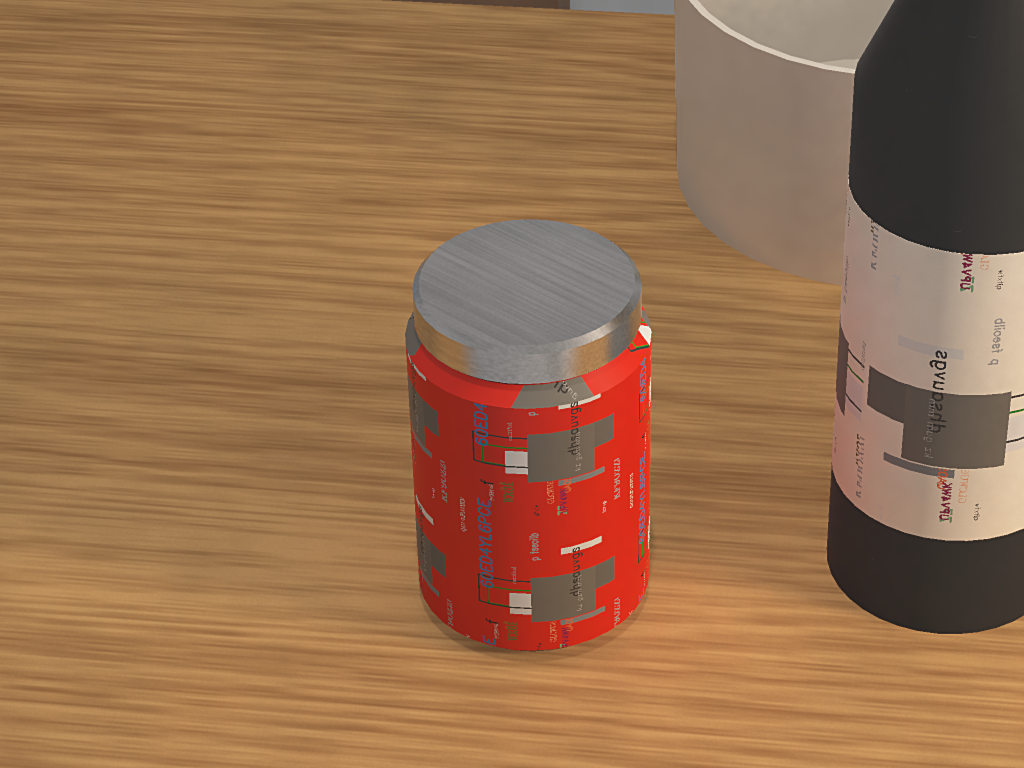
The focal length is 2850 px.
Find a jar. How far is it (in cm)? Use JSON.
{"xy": [530, 433], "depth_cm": 86.1}
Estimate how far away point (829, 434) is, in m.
1.009
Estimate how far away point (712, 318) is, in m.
1.066
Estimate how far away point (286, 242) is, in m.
1.112
